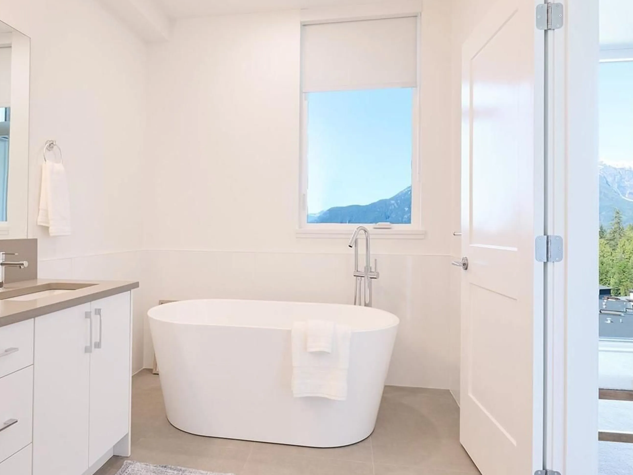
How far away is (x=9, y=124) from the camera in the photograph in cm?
208

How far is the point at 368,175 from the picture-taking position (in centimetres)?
352

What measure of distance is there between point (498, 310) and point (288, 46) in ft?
8.19

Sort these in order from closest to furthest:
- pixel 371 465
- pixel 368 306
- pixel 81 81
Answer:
pixel 371 465 → pixel 81 81 → pixel 368 306

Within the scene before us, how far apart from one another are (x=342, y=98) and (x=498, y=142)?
178 cm

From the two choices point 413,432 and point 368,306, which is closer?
point 413,432

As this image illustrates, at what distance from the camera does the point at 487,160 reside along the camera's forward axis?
2116 mm

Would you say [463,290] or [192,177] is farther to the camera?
[192,177]

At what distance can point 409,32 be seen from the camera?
3.37 m

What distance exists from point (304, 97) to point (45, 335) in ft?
8.66

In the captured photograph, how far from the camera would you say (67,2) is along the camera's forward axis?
2.47m

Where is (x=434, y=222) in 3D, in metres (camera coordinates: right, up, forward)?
(0.86, 0.11, 3.35)

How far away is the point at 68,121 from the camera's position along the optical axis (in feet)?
8.30

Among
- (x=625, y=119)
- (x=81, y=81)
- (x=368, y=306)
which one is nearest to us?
(x=81, y=81)

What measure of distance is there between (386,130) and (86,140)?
217 cm

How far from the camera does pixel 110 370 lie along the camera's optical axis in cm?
194

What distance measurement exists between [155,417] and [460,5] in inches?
130

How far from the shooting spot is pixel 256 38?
11.3 ft

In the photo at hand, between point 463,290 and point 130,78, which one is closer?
point 463,290

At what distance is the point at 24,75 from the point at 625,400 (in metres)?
3.23

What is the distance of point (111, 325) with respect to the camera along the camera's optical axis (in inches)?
77.2

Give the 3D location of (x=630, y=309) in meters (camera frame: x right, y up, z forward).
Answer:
(2.91, -0.67, 4.43)

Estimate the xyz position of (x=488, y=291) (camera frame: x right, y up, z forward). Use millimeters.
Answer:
(770, -240, 2095)
